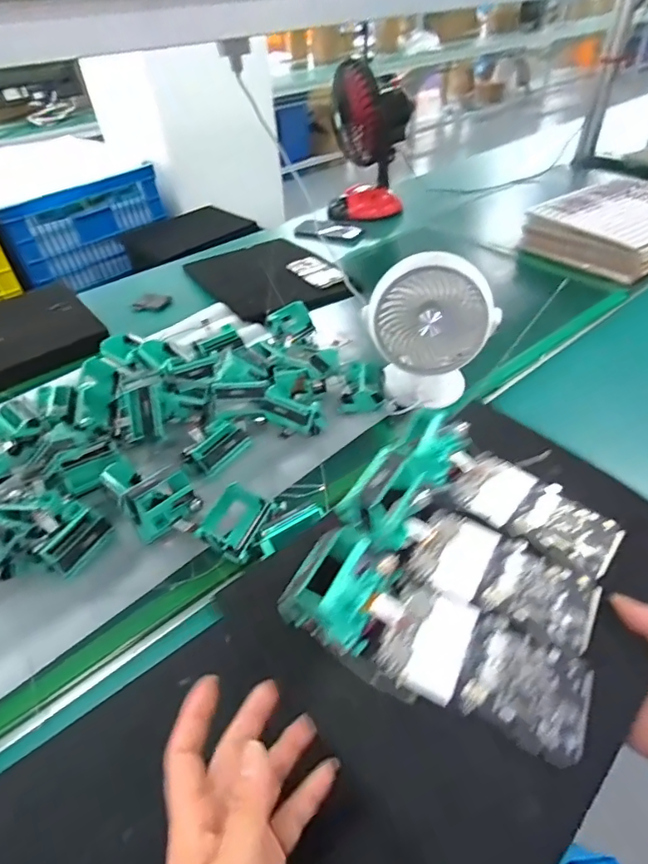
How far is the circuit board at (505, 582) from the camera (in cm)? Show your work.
Edges: (408, 532), (596, 617)
Physical span ~ 15.4 cm
Span in pixels = sqrt((596 - 408)**2 + (617 - 532)**2) = 206 px
Focal length ~ 490 px
Depth = focal length * physical span / span in pixels = 490 * 15.4 / 206 = 36.6 cm
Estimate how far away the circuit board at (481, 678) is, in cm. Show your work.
Edges: (369, 611), (588, 720)
Physical span ~ 16.1 cm
Span in pixels = sqrt((588 - 369)**2 + (720 - 611)**2) = 245 px
Depth = focal length * physical span / span in pixels = 490 * 16.1 / 245 = 32.2 cm
